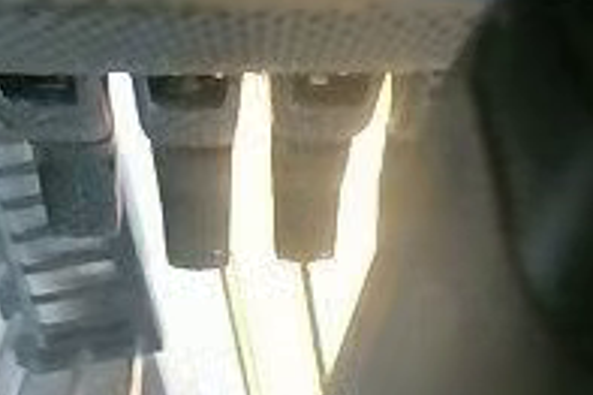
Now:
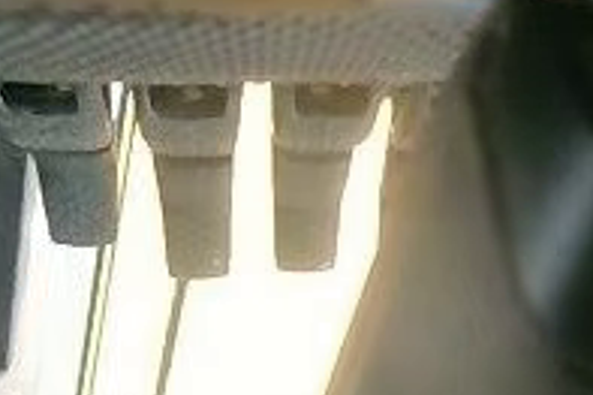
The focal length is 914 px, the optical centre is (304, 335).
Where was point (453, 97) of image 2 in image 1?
on the gripper
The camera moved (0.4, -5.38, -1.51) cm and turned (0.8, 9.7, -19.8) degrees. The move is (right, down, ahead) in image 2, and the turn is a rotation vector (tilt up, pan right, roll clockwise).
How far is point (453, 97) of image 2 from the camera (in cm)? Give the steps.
Match in image 1: it moves with the camera, so can't triangulate
Depth ~ 5.5 cm
